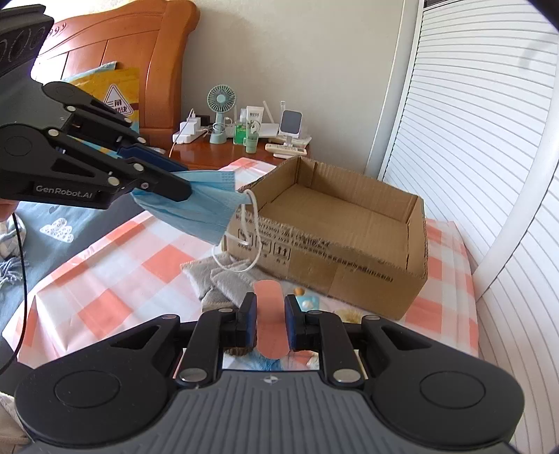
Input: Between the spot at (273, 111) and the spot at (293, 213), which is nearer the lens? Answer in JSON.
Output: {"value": "spot at (293, 213)"}
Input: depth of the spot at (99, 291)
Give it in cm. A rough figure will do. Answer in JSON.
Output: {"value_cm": 27}
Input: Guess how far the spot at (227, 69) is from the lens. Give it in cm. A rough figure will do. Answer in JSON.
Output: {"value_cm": 87}
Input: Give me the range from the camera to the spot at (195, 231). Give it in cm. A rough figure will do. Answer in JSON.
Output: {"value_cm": 21}
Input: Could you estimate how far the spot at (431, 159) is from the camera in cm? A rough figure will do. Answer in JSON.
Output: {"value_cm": 64}
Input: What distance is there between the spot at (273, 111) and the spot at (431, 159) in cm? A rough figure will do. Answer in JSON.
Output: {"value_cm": 64}
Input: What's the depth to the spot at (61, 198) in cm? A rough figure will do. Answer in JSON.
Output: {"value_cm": 10}
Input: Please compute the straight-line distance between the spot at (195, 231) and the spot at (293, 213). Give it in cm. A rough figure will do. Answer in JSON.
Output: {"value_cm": 23}
